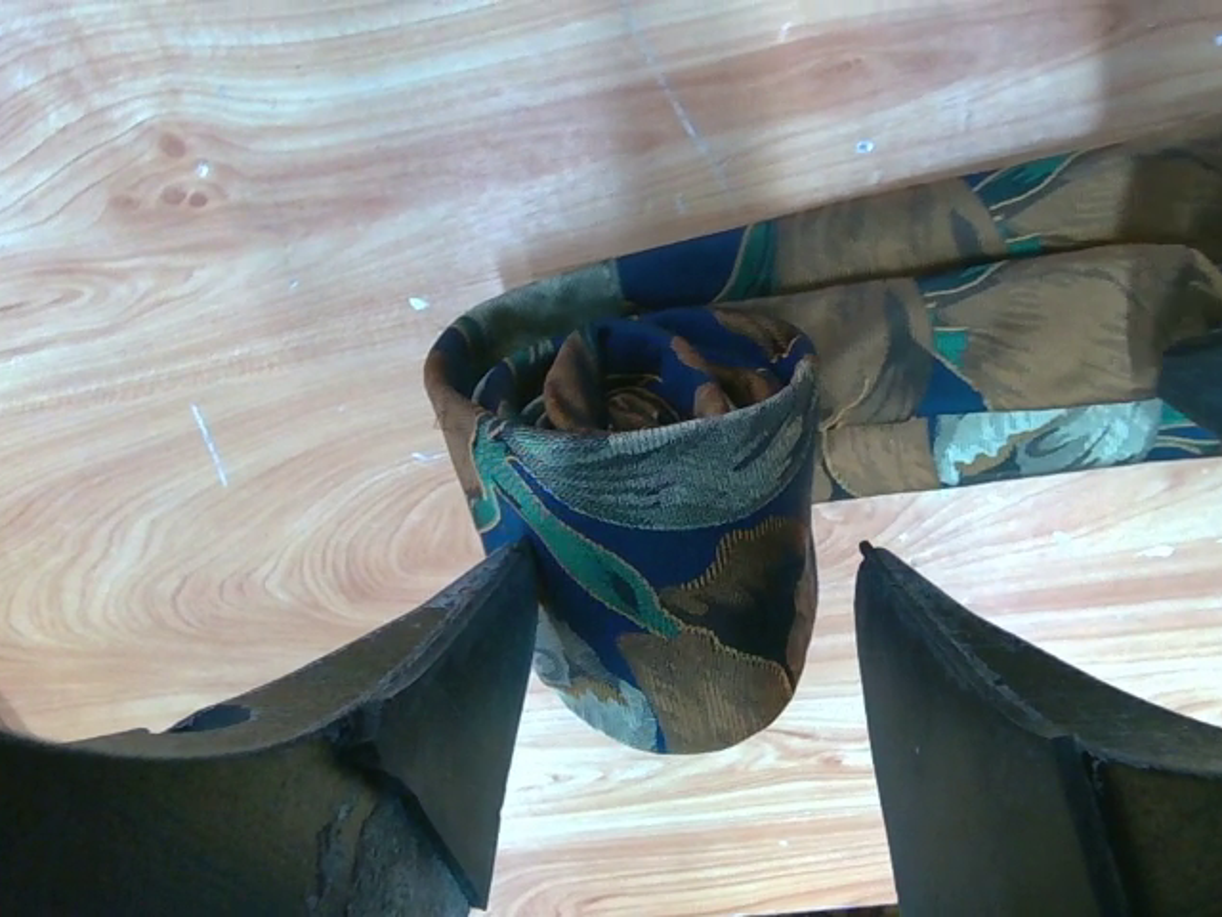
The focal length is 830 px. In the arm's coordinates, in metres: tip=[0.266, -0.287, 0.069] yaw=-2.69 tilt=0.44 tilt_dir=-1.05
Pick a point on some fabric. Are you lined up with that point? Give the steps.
Fabric: pixel (905, 339)
Spot straight below the gripper: (696, 563)
Offset right in the image: about 0.043 m
Offset up in the image: about 0.028 m
Image right, in the arm's axes = (cos(yaw), sin(yaw)) = (cos(-2.69), sin(-2.69)) = (-0.900, -0.436)
Image up, in the arm's axes = (-sin(yaw), cos(yaw)) = (0.436, -0.900)
Move = offset right * image right + offset up * image up = 0.043 * (-0.900, -0.436) + 0.028 * (0.436, -0.900) = (-0.026, -0.044) m
New position = tip + move = (0.266, -0.287) + (-0.026, -0.044) = (0.240, -0.331) m
Length of the move = sqrt((-0.026)^2 + (-0.044)^2) = 0.051 m
Lined up (within 0.02 m)? 0.051 >= 0.02, so no
